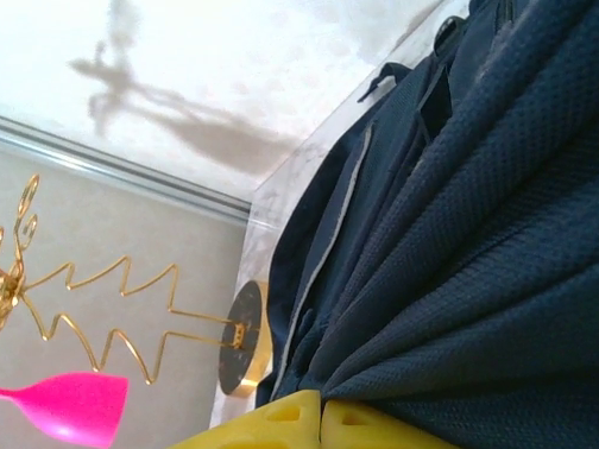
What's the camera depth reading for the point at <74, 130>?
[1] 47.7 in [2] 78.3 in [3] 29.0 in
3
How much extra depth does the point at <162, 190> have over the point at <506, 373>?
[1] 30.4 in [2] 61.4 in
1
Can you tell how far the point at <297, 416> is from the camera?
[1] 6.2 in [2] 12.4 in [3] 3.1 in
3
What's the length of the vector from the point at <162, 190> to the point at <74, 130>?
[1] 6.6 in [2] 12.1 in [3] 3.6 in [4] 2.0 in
1
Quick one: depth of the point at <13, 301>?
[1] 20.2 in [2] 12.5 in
1
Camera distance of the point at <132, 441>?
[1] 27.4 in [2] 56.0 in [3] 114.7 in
1
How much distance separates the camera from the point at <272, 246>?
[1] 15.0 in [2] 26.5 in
2
